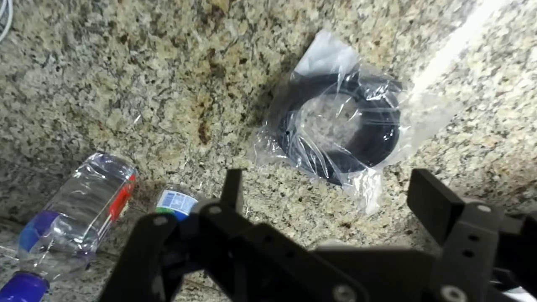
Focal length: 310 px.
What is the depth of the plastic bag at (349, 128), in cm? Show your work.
True span ≈ 17.2 cm
Edges: (275, 87), (401, 158)
Span in the image = √((401 − 275)² + (158 − 87)²) = 145 px
Distance from the camera = focal length × true span / span in the image = 310 × 17.2 / 145 = 36.8 cm
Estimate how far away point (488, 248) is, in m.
0.087
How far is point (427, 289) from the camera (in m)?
0.073
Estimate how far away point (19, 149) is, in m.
0.392
